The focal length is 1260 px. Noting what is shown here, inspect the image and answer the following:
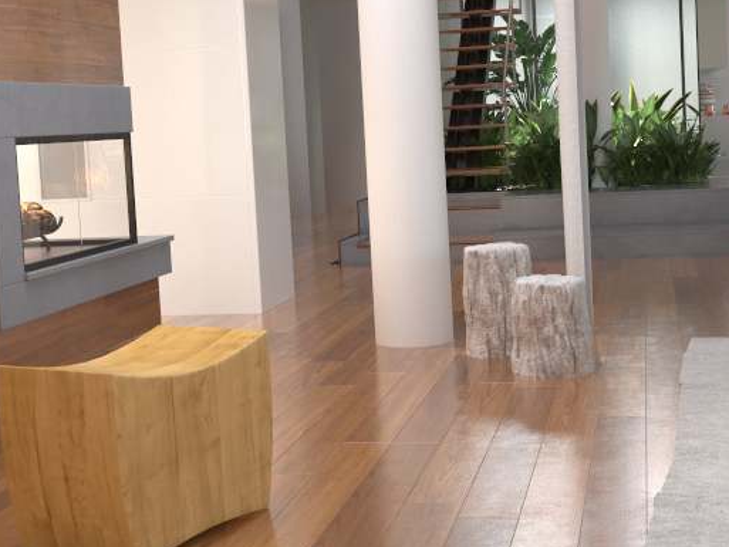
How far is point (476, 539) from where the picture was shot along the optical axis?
109 inches

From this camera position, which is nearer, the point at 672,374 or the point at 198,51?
the point at 672,374

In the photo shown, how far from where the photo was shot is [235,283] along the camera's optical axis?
632 cm

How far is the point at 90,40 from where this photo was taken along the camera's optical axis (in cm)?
442

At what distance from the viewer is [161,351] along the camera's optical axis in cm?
306

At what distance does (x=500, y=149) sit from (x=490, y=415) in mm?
6305

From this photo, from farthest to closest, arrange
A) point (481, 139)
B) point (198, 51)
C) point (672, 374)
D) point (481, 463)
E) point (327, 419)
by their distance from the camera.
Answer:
point (481, 139) > point (198, 51) > point (672, 374) > point (327, 419) > point (481, 463)

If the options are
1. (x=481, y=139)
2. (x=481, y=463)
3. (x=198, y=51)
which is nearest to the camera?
(x=481, y=463)

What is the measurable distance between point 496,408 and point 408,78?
5.25 ft

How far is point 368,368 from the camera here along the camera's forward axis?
475 cm

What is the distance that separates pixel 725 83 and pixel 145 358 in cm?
1281

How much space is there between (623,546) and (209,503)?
92 cm

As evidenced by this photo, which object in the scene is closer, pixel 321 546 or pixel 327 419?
pixel 321 546

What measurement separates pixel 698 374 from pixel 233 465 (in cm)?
196

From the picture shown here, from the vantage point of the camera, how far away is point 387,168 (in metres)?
5.07

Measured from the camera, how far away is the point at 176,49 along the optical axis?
6.23m

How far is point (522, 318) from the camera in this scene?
442 centimetres

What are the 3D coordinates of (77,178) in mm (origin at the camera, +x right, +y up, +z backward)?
(-976, 325, -4309)

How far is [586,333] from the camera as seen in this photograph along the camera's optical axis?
4.42 metres

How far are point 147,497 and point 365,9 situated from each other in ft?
9.28

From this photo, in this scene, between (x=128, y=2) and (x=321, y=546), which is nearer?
(x=321, y=546)

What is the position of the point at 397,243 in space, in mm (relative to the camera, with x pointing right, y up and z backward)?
(133, 122, -5095)

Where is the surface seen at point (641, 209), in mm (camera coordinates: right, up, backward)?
(1853, 428, -8364)
